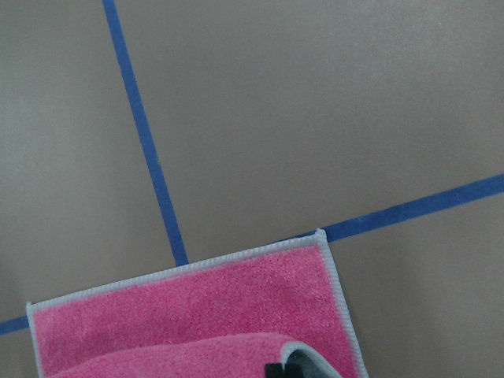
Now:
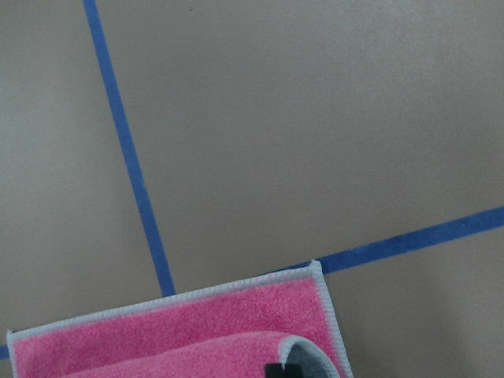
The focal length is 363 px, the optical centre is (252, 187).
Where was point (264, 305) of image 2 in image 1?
[273, 272]
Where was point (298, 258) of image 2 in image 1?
[303, 227]
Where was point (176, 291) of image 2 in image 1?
[188, 260]
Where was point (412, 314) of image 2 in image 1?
[410, 277]
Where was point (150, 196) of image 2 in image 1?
[164, 172]
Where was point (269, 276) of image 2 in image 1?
[277, 245]
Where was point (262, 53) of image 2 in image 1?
[271, 36]
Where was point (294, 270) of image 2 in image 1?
[300, 238]
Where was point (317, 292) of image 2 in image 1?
[322, 258]
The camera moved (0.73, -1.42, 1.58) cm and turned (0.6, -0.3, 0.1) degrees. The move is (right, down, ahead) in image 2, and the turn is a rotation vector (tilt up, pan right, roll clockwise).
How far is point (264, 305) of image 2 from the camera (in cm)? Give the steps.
Same point in image 1: (273, 272)
Lens distortion: small
Corrected for the turn = (273, 272) rotated by (-0.6, 0.3, -0.1) degrees = (275, 276)
Disparity in y = 276 - 305 = -29 px
Pixels from centre = 276 - 187 = 89 px
Depth = (focal length * move down - pixels from centre * move ahead) / disparity = (363 * (-1.42) - 89 * 1.58) / (-29) = (-515.46 - 140.62) / (-29) = -656.08 / (-29) = 22.6 cm
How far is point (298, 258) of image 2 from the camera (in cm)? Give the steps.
Same point in image 1: (303, 227)
Lens distortion: small
Corrected for the turn = (303, 227) rotated by (-0.6, 0.3, -0.1) degrees = (305, 231)
Disparity in y = 231 - 258 = -27 px
Pixels from centre = 231 - 187 = 44 px
Depth = (focal length * move down - pixels from centre * move ahead) / disparity = (363 * (-1.42) - 44 * 1.58) / (-27) = (-515.46 - 69.52) / (-27) = -584.98 / (-27) = 21.7 cm
